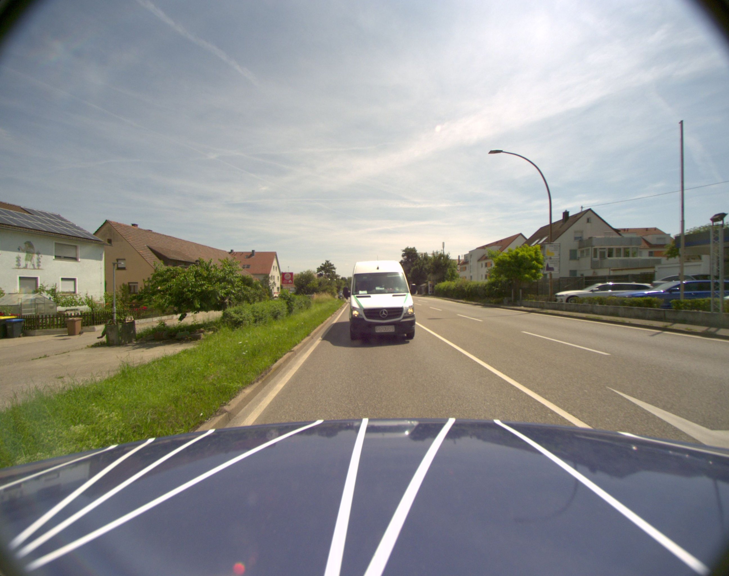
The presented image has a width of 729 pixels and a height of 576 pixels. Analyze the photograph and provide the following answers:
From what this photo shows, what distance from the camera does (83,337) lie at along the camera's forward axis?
13.9m

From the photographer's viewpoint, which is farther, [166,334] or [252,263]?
[252,263]

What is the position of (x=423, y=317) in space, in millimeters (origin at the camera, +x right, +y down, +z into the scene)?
(3271, 1486, 14430)

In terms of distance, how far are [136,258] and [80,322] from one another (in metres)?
19.7

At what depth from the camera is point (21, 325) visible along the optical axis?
43.3 feet

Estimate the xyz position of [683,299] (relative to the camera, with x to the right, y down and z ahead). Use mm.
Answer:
(11444, 317, 9242)

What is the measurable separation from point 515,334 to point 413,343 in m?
3.79

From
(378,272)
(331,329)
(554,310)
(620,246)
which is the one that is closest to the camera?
(378,272)

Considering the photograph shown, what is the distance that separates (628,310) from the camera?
410 inches

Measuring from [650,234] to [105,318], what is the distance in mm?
86699

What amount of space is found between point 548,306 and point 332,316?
41.3 ft

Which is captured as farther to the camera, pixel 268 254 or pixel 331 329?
pixel 268 254

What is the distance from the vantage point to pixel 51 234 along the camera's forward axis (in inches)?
776

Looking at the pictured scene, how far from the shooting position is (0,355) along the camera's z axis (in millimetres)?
10115

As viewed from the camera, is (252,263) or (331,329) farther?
(252,263)

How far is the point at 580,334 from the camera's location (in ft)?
27.2

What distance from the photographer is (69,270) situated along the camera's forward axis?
21.1 meters

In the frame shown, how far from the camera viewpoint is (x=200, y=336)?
11.0m

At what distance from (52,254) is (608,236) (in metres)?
56.5

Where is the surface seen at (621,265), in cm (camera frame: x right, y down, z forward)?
(3018, -300, 3021)

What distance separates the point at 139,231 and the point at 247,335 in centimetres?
3510

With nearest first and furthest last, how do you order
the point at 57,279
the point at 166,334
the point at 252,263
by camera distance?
the point at 166,334
the point at 57,279
the point at 252,263

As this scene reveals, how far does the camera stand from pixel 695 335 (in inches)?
287
